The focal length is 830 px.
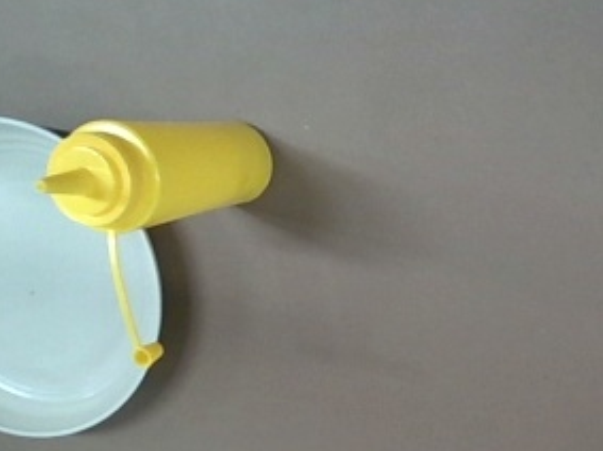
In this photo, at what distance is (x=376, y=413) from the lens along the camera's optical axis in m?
0.490

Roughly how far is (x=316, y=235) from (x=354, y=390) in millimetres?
96

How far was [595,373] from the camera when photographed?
441mm

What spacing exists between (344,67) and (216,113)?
8.1 centimetres

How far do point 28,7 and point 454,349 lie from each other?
0.318 m

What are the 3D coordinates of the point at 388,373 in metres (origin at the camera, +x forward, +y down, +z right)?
(0.483, 0.088, 0.052)

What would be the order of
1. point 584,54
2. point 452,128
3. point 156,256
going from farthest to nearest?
point 156,256, point 452,128, point 584,54

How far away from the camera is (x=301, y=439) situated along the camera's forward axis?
510 millimetres

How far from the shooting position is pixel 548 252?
0.441m

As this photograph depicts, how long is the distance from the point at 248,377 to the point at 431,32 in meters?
0.232

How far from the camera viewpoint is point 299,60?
0.476 metres

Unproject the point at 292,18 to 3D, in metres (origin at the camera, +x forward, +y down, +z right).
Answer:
(0.474, -0.111, -0.002)

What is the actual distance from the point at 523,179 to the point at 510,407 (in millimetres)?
132

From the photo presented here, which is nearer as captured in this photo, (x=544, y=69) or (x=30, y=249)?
(x=544, y=69)

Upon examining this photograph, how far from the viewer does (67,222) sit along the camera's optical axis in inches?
20.96

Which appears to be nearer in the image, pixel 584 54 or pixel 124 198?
pixel 124 198

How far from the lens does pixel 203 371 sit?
1.726 feet

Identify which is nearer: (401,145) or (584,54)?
(584,54)

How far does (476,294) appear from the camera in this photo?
458mm

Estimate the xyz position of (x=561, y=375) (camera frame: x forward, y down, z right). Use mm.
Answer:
(448, 85, 147)

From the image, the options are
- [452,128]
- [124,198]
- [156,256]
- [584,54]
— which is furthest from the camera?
[156,256]

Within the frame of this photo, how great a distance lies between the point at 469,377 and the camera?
46.7 cm

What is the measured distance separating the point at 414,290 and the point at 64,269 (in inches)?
8.64
